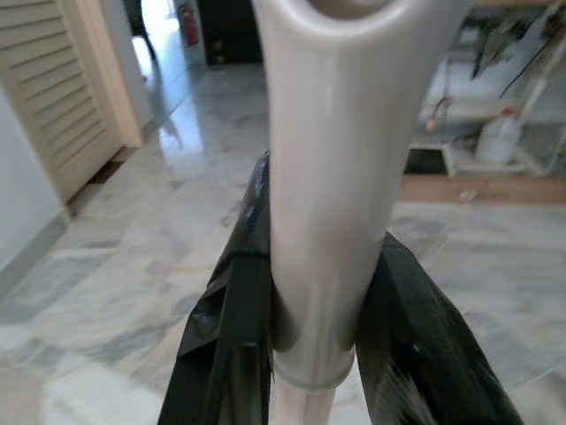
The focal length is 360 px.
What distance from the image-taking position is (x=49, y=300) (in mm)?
1048

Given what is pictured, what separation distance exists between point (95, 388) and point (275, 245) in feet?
3.231

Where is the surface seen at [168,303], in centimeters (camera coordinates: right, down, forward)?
(-34.1, 25.9, 102.0)

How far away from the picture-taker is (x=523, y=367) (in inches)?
33.14

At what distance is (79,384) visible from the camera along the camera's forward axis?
2.783 feet

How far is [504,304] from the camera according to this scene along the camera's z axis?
3.175 feet

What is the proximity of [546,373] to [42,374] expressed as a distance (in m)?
1.198

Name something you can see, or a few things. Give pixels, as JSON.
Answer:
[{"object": "handle", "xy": [328, 178]}]

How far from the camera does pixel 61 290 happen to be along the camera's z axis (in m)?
1.075

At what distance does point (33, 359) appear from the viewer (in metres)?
0.901

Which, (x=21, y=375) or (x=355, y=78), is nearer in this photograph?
(x=355, y=78)

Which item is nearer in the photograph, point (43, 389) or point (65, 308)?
point (43, 389)

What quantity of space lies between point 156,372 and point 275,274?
932 mm

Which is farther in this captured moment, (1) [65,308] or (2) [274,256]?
(1) [65,308]

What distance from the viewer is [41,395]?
83.5 centimetres

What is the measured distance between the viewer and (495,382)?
2.27 inches

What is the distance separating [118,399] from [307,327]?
3.068 feet

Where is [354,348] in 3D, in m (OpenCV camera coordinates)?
(0.016, 0.033, 0.088)
